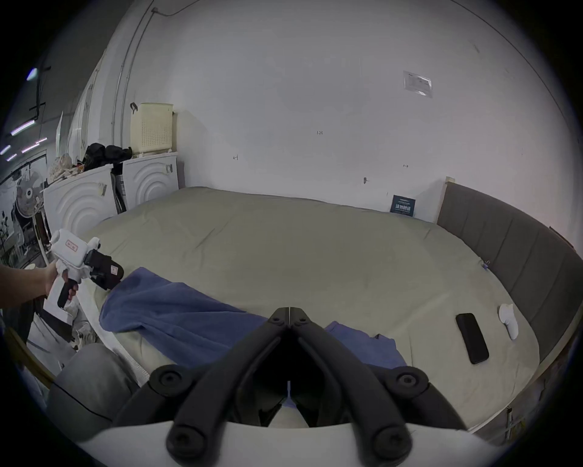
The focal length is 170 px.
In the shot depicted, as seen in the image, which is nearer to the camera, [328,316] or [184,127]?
[328,316]

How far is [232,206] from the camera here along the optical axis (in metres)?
0.897

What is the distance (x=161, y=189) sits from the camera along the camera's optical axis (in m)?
1.158

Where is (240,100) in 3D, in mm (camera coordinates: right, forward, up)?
(-396, 1033, 1021)

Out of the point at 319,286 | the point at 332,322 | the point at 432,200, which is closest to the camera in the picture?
the point at 332,322

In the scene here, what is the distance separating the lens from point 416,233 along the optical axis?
0.715 metres

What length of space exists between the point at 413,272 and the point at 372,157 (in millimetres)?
845

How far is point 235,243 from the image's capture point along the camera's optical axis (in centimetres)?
54.0

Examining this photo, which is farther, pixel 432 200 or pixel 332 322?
pixel 432 200

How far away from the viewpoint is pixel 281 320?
3.47 inches

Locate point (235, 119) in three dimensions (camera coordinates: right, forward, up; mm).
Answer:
(-438, 1105, 890)

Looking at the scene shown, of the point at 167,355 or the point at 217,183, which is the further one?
the point at 217,183

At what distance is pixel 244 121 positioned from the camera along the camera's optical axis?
109.7 cm

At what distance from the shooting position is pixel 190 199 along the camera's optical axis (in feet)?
3.178

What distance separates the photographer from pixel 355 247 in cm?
56.4

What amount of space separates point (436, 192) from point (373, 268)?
0.995 meters

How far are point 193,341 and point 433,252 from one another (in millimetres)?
796

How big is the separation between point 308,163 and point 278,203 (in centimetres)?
38.3

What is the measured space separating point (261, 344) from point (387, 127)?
1.269 meters

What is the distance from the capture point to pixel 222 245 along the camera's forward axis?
522 millimetres

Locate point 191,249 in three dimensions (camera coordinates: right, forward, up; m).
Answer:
(-0.316, 0.486, -0.050)

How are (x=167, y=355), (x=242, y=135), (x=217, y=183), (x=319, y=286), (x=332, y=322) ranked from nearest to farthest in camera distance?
(x=167, y=355) → (x=332, y=322) → (x=319, y=286) → (x=242, y=135) → (x=217, y=183)

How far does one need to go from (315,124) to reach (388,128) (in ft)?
1.625
